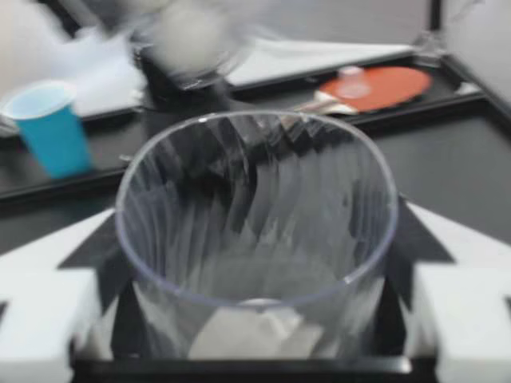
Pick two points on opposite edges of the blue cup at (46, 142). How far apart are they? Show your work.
Real size ≈ 13.5 cm
Endpoints: (33, 83), (55, 178)
Size in pixels = sqrt((55 - 33)^2 + (178 - 83)^2) = 98 px
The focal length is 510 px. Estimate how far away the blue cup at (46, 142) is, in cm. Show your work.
Distance from the camera = focal length * real size / size in pixels = 510 * 13.5 / 98 = 70.3 cm
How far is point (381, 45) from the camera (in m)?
0.93
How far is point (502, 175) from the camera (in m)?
0.60
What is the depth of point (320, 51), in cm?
95.2
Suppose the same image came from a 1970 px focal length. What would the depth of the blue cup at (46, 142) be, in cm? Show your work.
Distance from the camera = focal length * real size / size in pixels = 1970 * 13.5 / 98 = 271.4 cm
